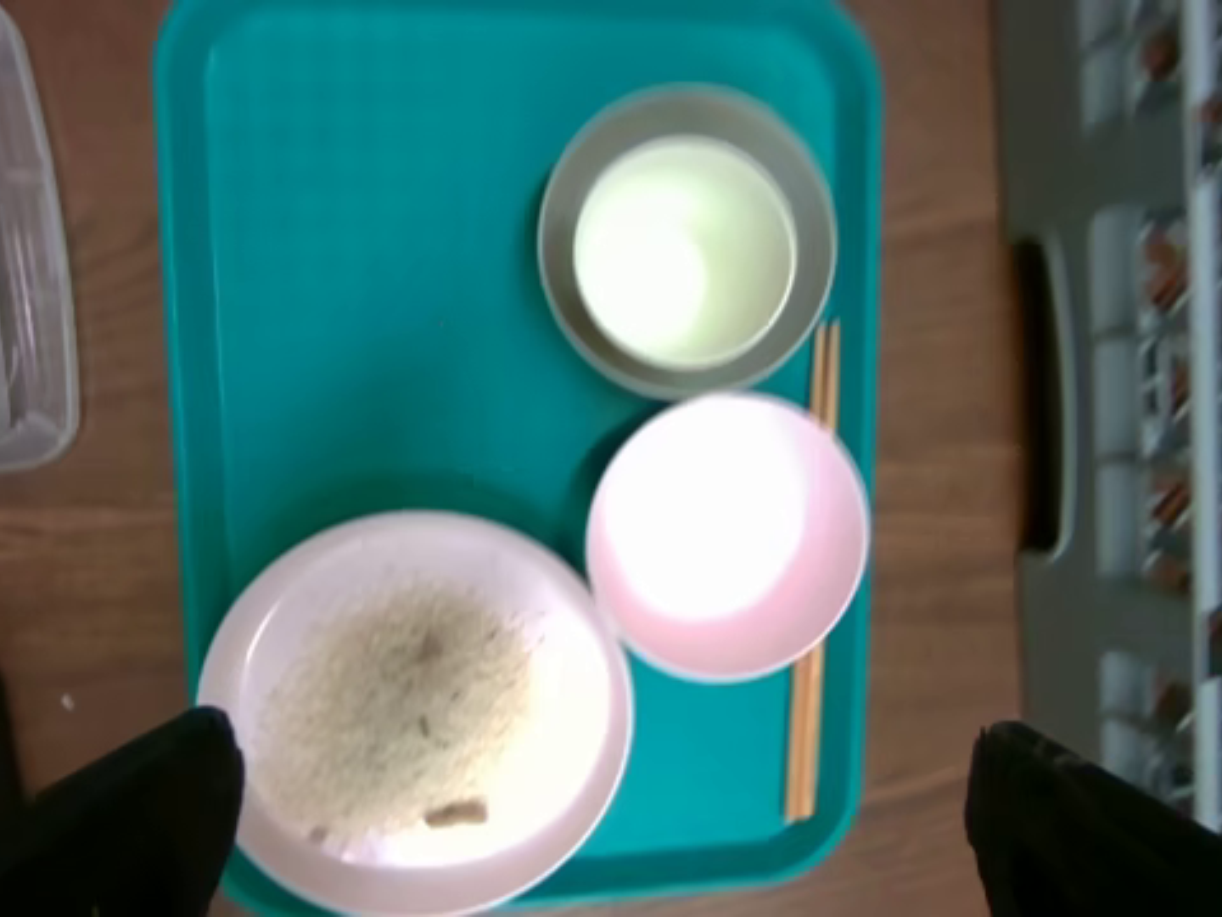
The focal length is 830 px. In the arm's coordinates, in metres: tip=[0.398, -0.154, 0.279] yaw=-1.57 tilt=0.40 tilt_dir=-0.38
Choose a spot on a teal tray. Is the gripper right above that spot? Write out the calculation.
Teal tray: pixel (388, 390)
Where the gripper would land: (508, 479)
Error right in the image ≈ -0.052 m
Error up in the image ≈ 0.039 m
Image right, in the arm's axes = (cos(yaw), sin(yaw)) = (cos(-1.57), sin(-1.57)) = (0.001, -1.000)
Image up, in the arm's axes = (-sin(yaw), cos(yaw)) = (1.000, 0.001)
Move = error right × image right + error up × image up = -0.052 × (0.001, -1.000) + 0.039 × (1.000, 0.001) = (0.039, 0.052) m
New position = tip + move = (0.398, -0.154) + (0.039, 0.052) = (0.437, -0.102) m
Distance to move = √(0.039² + 0.052²) = 0.065 m
Lined up (within 0.02 m)? 0.065 ≥ 0.02, so no
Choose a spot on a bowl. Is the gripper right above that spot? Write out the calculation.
Bowl: pixel (726, 543)
Where the gripper would land: (508, 479)
Error right in the image ≈ 0.101 m
Error up in the image ≈ -0.030 m
Image right, in the arm's axes = (cos(yaw), sin(yaw)) = (cos(-1.57), sin(-1.57)) = (0.001, -1.000)
Image up, in the arm's axes = (-sin(yaw), cos(yaw)) = (1.000, 0.001)
Move = error right × image right + error up × image up = 0.101 × (0.001, -1.000) + (-0.030) × (1.000, 0.001) = (-0.030, -0.101) m
New position = tip + move = (0.398, -0.154) + (-0.030, -0.101) = (0.368, -0.255) m
Distance to move = √((-0.030)² + (-0.101)²) = 0.105 m
Lined up (within 0.02 m)? 0.105 ≥ 0.02, so no
